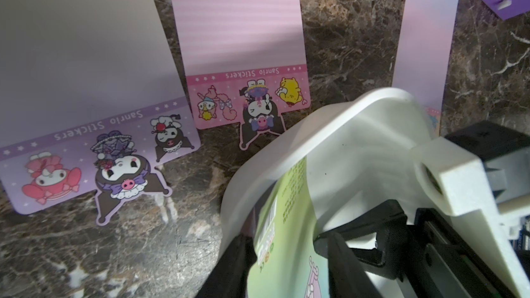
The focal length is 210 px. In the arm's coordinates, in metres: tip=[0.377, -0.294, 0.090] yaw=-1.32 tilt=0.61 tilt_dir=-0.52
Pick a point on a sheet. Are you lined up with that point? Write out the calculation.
Sheet: pixel (85, 96)
Where the gripper would land if lowered straight down: (272, 228)
Offset right in the image ≈ -0.088 m
Offset up in the image ≈ 0.064 m
Image right, in the arm's axes = (cos(yaw), sin(yaw)) = (cos(-1.32), sin(-1.32)) = (0.248, -0.969)
Image up, in the arm's axes = (-sin(yaw), cos(yaw)) = (0.969, 0.248)
Move = offset right * image right + offset up * image up = -0.088 * (0.248, -0.969) + 0.064 * (0.969, 0.248) = (0.040, 0.101) m
New position = tip + move = (0.377, -0.294) + (0.040, 0.101) = (0.417, -0.193) m
Length of the move = sqrt(0.040^2 + 0.101^2) = 0.109 m
Lined up (within 0.02 m)? 0.109 >= 0.02, so no
